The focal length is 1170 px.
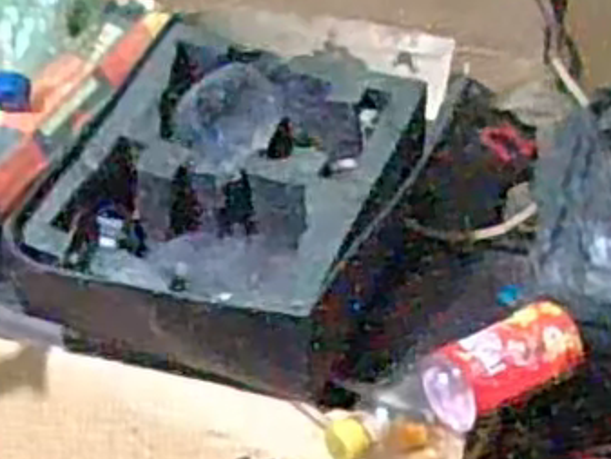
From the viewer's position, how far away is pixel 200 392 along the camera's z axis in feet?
2.671

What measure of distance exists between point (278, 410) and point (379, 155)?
19.2 centimetres

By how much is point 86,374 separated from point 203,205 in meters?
0.147

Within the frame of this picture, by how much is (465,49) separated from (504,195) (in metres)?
0.190

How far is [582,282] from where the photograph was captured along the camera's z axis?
80.3cm

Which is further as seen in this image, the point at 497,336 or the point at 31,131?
the point at 31,131

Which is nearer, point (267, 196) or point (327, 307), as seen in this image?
point (327, 307)

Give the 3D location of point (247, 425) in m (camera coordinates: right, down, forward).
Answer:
(-0.040, 0.136, 0.806)

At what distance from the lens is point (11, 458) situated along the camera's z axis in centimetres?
85.2

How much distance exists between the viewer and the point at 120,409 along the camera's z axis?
2.712ft

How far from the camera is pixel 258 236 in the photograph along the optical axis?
0.843 meters

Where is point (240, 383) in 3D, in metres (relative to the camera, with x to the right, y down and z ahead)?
(-0.045, 0.106, 0.803)

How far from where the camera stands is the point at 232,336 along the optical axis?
2.577 ft

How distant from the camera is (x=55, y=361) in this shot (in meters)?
0.838

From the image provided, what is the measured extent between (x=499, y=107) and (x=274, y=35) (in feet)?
0.753

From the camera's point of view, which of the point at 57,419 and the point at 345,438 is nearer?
the point at 345,438

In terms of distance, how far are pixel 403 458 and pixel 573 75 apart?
0.407m

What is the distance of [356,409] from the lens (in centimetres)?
75.7

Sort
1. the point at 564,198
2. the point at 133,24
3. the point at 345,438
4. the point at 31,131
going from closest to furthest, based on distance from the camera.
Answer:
the point at 345,438 < the point at 564,198 < the point at 31,131 < the point at 133,24

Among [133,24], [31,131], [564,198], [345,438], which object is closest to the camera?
[345,438]

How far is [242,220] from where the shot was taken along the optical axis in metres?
0.844

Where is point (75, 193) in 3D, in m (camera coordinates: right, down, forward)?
(-0.161, -0.025, 0.818)

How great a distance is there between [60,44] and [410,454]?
0.450m
